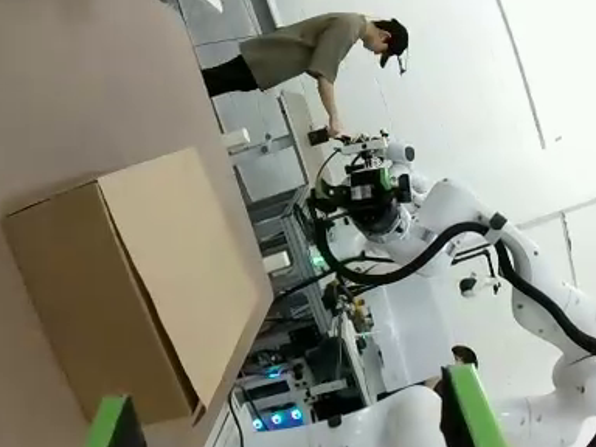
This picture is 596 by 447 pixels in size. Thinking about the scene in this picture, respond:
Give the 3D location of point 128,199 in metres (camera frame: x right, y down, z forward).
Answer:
(-0.121, -0.017, 0.387)

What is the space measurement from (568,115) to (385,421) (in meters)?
3.75

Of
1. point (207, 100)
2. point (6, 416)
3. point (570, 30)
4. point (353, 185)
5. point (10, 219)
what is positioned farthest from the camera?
point (570, 30)

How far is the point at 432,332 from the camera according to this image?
8.695 feet

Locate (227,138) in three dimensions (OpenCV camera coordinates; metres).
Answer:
(-0.193, -0.233, 1.526)

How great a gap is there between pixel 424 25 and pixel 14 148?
4036 mm

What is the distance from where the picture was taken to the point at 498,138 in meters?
4.06

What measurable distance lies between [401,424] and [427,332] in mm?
1820

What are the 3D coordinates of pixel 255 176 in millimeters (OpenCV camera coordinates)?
(-304, -339, 4001)

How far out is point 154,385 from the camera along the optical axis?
14.95 inches

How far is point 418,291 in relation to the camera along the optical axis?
9.010 feet

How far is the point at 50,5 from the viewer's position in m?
0.51

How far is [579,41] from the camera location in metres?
3.80

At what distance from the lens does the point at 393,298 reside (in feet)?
9.14

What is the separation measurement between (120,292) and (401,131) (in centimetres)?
397.4

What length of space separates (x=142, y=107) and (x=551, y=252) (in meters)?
4.08

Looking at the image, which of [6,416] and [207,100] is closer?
[6,416]

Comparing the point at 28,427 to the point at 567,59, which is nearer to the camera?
the point at 28,427

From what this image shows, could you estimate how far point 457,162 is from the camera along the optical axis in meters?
4.14

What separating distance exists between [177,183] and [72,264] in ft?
0.51

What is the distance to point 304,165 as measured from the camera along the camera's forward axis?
8.312 feet

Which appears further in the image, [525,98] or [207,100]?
[525,98]

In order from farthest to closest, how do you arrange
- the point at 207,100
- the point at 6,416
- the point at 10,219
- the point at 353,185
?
1. the point at 207,100
2. the point at 353,185
3. the point at 10,219
4. the point at 6,416
